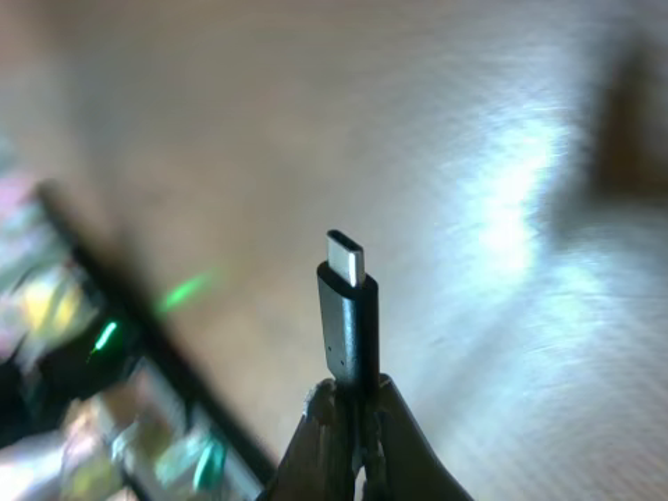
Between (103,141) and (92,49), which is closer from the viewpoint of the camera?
(92,49)

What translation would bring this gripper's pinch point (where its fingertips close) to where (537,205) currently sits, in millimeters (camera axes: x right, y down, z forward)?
(45, -45, 7)

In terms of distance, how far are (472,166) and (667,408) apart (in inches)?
2.82

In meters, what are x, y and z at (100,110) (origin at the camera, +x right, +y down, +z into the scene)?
(-0.143, -0.086, 0.278)

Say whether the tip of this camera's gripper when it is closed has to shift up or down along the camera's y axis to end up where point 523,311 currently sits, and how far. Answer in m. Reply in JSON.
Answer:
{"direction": "up", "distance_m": 0.018}

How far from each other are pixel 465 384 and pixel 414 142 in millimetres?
82

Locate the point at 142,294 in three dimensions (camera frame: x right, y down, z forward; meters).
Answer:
(-0.173, 0.040, 0.411)

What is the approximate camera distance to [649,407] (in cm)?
10.5

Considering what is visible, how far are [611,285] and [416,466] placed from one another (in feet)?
0.22

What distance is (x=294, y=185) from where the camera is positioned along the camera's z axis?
0.548 ft

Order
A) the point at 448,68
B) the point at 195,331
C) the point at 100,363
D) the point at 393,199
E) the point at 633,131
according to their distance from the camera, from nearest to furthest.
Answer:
1. the point at 633,131
2. the point at 448,68
3. the point at 393,199
4. the point at 195,331
5. the point at 100,363

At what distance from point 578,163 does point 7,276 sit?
1198mm

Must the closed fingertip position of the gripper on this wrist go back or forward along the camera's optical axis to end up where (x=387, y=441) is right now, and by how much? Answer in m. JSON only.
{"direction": "back", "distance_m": 0.027}

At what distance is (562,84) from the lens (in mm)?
87

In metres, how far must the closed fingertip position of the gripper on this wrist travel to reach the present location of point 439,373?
0.07

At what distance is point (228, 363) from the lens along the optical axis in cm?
32.6

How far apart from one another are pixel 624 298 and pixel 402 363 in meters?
0.09

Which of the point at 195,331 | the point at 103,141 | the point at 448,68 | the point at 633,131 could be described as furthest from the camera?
the point at 195,331

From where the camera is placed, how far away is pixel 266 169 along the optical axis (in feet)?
0.57

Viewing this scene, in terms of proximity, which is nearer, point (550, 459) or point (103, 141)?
point (550, 459)

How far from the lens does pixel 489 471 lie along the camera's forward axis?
0.528 feet

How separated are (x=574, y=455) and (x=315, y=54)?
138mm

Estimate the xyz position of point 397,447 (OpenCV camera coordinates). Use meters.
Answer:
(0.009, 0.029, 0.066)

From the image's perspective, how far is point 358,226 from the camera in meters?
0.15

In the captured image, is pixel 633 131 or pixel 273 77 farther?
pixel 273 77

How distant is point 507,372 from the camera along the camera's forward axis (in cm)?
13.2

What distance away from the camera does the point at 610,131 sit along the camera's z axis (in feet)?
0.28
